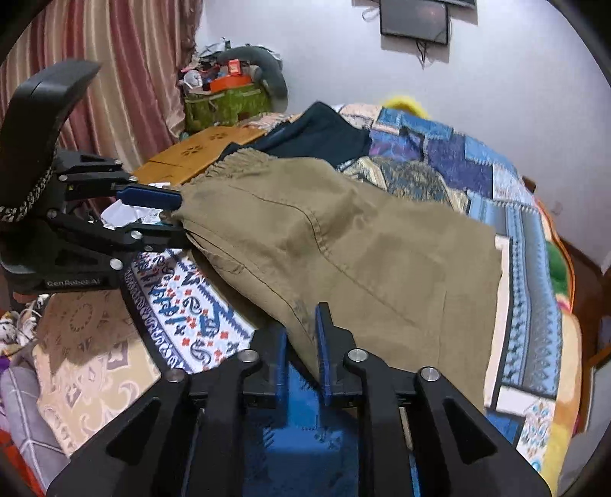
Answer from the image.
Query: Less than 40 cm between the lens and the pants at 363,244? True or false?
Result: true
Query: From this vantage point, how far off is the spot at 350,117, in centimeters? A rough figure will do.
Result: I'd say 67 cm.
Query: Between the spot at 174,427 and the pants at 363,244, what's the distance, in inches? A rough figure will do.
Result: Straight line: 7 in.
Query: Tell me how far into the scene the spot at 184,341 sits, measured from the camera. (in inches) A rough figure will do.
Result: The depth is 5 in.
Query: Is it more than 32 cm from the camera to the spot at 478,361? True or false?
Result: false
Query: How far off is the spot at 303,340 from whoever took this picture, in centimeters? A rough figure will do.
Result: Looks like 11 cm.
